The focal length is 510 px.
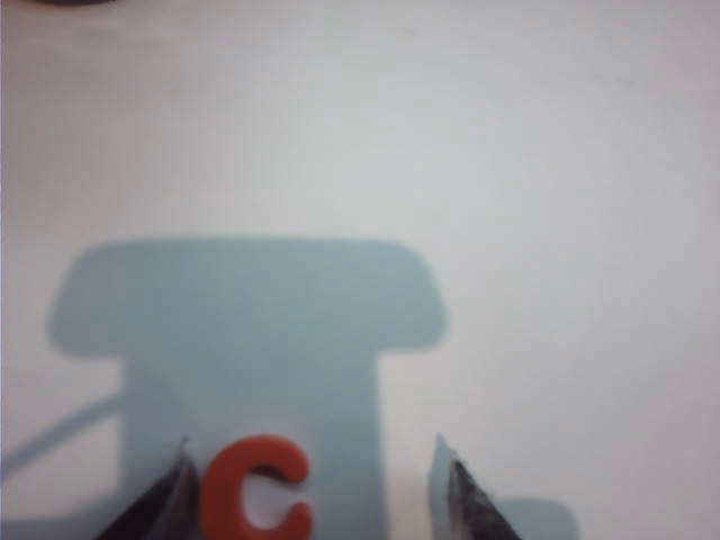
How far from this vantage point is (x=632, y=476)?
0.374 feet

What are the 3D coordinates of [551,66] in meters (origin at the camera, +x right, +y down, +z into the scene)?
(0.047, -0.051, 0.129)

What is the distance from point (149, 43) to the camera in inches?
4.60

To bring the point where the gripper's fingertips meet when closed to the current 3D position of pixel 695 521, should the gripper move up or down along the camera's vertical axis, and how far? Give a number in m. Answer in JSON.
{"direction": "down", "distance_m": 0.019}

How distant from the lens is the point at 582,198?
124mm

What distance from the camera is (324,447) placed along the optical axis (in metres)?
0.107

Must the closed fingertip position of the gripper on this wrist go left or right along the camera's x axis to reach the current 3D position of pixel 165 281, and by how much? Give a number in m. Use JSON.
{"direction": "left", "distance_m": 0.033}

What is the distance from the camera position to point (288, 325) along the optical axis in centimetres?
11.0

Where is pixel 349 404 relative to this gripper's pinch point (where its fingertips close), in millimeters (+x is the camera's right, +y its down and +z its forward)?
(5, -8, 13)

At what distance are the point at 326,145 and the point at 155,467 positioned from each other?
3.03 inches

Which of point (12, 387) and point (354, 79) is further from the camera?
point (354, 79)

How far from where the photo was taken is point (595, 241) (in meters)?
0.122

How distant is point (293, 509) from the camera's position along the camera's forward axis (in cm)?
10.4

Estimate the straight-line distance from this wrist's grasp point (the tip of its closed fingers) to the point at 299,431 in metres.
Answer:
0.012

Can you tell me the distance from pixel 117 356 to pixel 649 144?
0.134m

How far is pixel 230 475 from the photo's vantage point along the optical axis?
0.335 feet

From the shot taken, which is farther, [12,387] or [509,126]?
[509,126]

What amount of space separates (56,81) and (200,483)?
0.091 m

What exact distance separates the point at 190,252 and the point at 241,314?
0.057 feet

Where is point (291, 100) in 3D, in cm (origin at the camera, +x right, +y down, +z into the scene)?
(-1.7, -3.9, 11.9)

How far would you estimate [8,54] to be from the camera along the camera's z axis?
0.368 feet

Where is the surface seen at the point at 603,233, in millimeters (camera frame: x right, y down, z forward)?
(57, -8, 123)

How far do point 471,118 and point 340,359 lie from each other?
0.065 metres

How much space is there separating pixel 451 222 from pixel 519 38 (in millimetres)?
52
